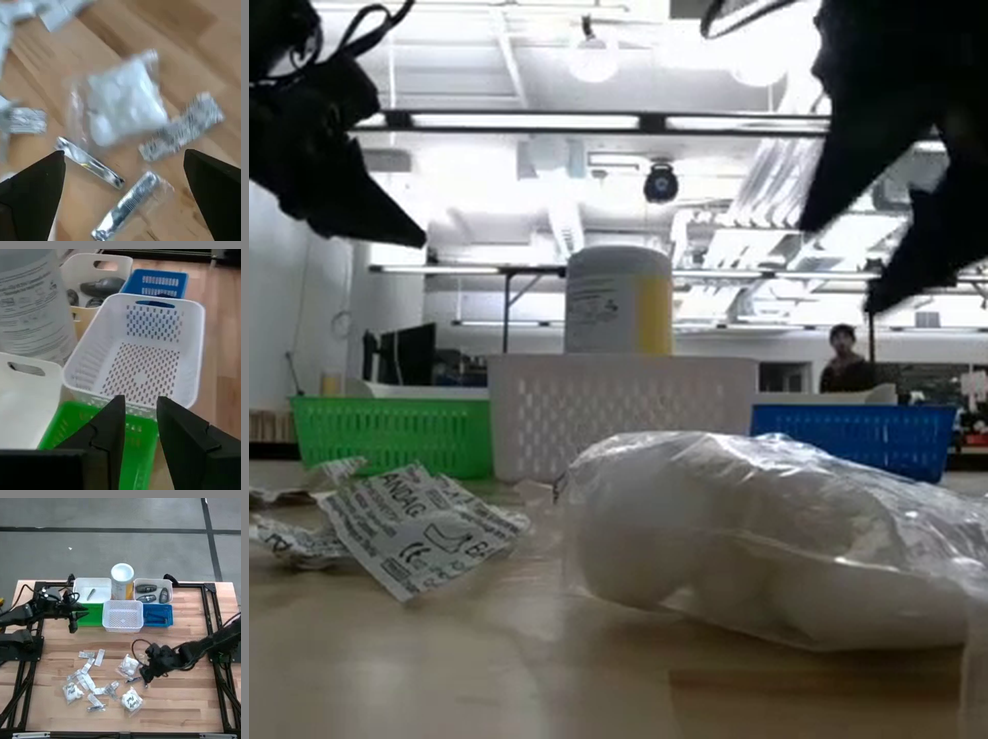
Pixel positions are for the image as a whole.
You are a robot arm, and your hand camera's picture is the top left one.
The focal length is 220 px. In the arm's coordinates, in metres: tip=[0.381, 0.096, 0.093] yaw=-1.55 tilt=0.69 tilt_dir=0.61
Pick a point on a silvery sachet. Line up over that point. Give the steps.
Silvery sachet: at (128, 205)
Going straight down, the gripper lands at: (163, 159)
Gap right in the image ≈ -0.032 m
Gap up in the image ≈ -0.040 m
Image right, in the arm's axes = (cos(yaw), sin(yaw)) = (cos(-1.55), sin(-1.55)) = (0.021, -1.000)
Image up, in the arm's axes = (-sin(yaw), cos(yaw)) = (1.000, 0.021)
Move = gap right · image right + gap up · image up = -0.032 · (0.021, -1.000) + (-0.040) · (1.000, 0.021) = (-0.041, 0.031) m
New position = tip + move = (0.381, 0.096) + (-0.041, 0.031) = (0.340, 0.127) m
Length of the move = √((-0.041)² + 0.031²) = 0.051 m
Lined up already (within 0.02 m)? 0.051 ≥ 0.02, so no
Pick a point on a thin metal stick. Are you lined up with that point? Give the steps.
Thin metal stick: at (90, 162)
Going straight down, the gripper lands at: (163, 159)
Gap right in the image ≈ -0.068 m
Gap up in the image ≈ -0.003 m
Image right, in the arm's axes = (cos(yaw), sin(yaw)) = (cos(-1.55), sin(-1.55)) = (0.021, -1.000)
Image up, in the arm's axes = (-sin(yaw), cos(yaw)) = (1.000, 0.021)
Move = gap right · image right + gap up · image up = -0.068 · (0.021, -1.000) + (-0.003) · (1.000, 0.021) = (-0.004, 0.068) m
New position = tip + move = (0.381, 0.096) + (-0.004, 0.068) = (0.377, 0.164) m
Length of the move = √((-0.004)² + 0.068²) = 0.068 m
Lined up (within 0.02 m)? 0.068 ≥ 0.02, so no
